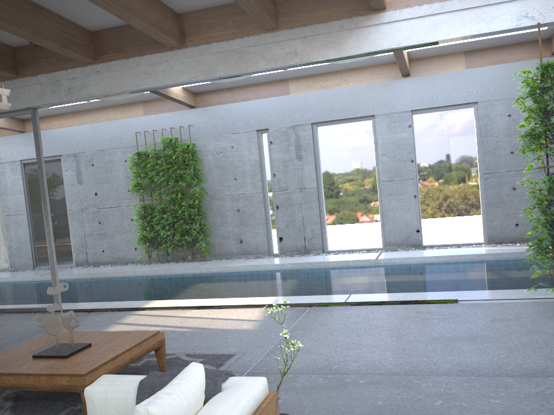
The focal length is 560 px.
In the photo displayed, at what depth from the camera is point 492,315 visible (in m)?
5.32

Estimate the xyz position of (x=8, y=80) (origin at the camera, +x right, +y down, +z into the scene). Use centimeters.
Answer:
(-350, -166, 731)

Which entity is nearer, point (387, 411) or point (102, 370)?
point (387, 411)

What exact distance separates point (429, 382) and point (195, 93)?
8.68m

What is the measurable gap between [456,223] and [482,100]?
2169 mm

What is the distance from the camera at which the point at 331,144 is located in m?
10.5

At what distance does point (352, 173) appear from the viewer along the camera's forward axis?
10456 mm

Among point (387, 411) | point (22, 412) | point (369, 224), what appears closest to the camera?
point (387, 411)

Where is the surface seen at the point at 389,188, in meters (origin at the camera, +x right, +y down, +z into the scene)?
(2.04, -0.35, 10.21)

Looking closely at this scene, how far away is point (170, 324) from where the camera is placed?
243 inches

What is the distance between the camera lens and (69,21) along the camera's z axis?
255 inches

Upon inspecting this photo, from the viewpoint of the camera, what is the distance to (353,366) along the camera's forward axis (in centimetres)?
427

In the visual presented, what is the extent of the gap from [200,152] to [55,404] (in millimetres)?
7663

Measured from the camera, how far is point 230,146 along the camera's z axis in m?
11.1

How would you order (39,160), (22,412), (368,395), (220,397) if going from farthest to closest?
(39,160) → (22,412) → (368,395) → (220,397)

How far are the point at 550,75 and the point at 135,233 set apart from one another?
8719mm

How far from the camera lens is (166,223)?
11.3 meters

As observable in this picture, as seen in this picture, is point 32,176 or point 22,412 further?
point 32,176

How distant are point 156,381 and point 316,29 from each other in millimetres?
4457

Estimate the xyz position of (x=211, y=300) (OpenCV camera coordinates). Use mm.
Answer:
(-860, 1220, 7302)

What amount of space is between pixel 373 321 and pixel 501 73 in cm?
597

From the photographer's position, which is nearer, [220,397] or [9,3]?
[220,397]

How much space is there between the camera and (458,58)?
386 inches
